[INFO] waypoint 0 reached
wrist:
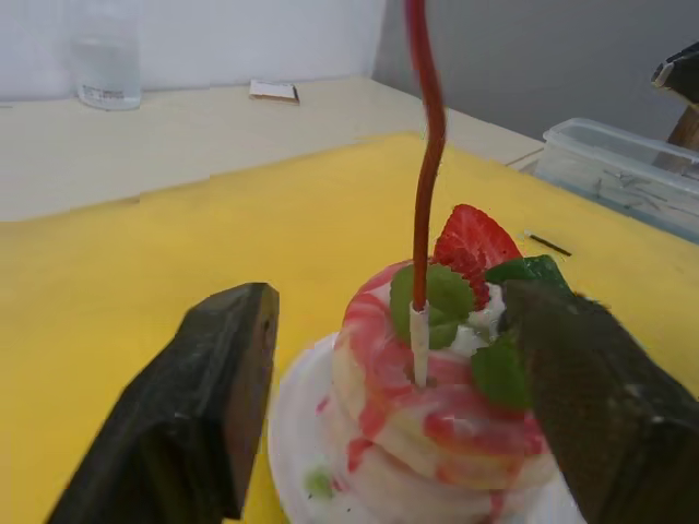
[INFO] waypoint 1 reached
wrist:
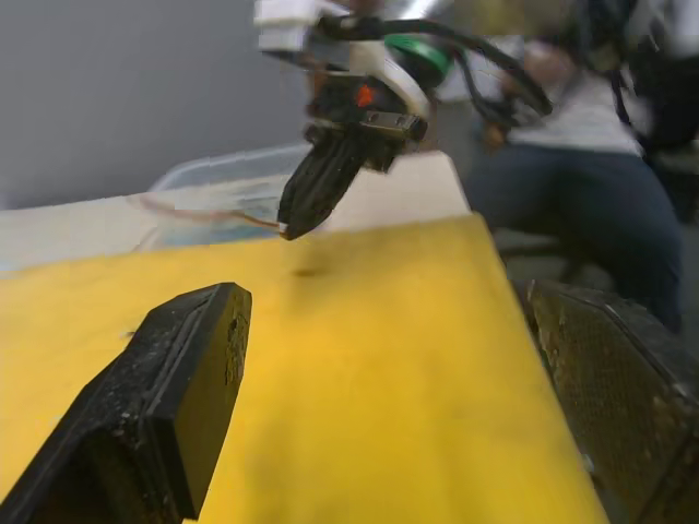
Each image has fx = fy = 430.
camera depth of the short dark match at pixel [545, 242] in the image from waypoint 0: 0.368 m
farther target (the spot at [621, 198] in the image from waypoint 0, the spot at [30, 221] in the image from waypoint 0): The spot at [621, 198] in the image from waypoint 0
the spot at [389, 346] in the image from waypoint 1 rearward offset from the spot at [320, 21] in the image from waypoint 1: 0.054 m
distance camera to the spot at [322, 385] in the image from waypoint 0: 0.174 m
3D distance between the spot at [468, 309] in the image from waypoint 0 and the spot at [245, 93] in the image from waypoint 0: 0.622 m
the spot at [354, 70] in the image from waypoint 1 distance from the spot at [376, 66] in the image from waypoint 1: 0.014 m
